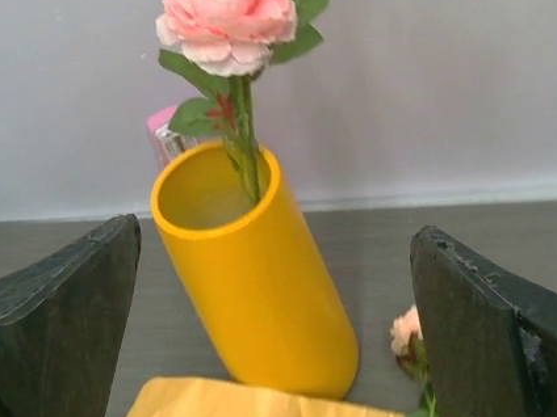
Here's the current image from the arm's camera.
(1) Does pixel (4,5) or pixel (29,91) sit farther from the camera? Answer in JSON.
Solution: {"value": "pixel (29,91)"}
(2) depth of pixel (297,164)
Report lengths in millimetres. Answer in JSON.
Solution: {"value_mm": 670}
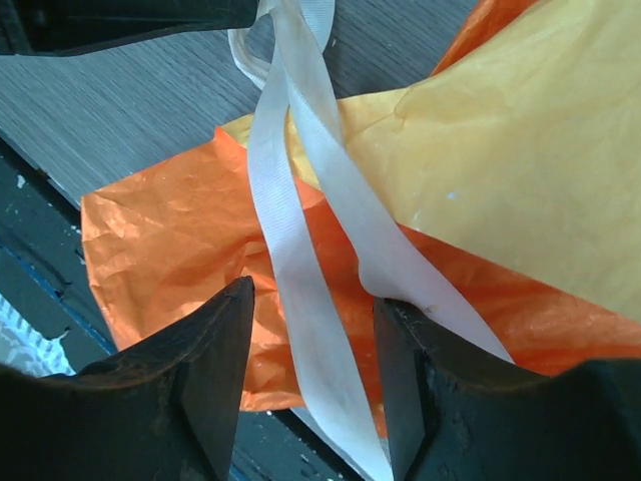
(3) Does pixel (133,66) or pixel (448,21) sit farther from the camera? Answer in JSON.
Solution: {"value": "pixel (133,66)"}
(4) depth of pixel (479,285)
Report lengths in millimetres. Answer in JSON.
Solution: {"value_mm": 140}
